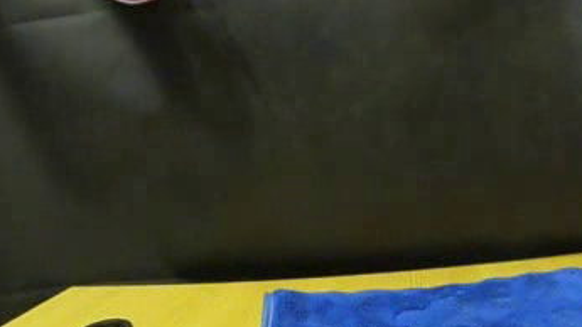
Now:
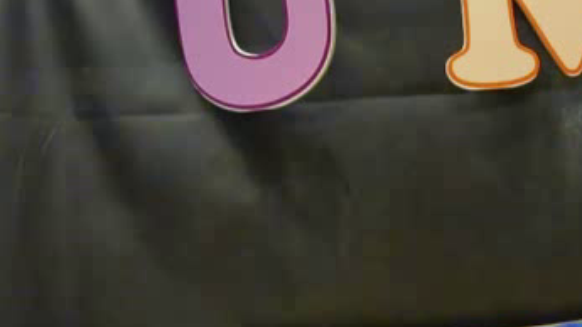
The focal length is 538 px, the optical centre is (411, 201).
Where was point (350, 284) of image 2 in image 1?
[267, 209]
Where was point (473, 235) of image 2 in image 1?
[419, 146]
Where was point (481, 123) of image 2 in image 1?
[428, 1]
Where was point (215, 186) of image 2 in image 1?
[117, 95]
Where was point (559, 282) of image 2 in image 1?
[533, 209]
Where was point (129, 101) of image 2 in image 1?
[25, 7]
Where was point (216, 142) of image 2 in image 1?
[117, 43]
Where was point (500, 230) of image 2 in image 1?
[454, 140]
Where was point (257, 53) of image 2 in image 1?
out of view
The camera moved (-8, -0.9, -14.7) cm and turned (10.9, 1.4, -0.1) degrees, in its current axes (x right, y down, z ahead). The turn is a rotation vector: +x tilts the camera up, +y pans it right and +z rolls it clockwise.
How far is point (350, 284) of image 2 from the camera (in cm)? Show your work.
Match in image 1: (267, 209)
Lens distortion: too large to triangulate
Depth by eye ≈ 65.7 cm
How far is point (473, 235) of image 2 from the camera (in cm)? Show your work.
Match in image 1: (419, 146)
Lens distortion: too large to triangulate
Depth by eye ≈ 65.3 cm
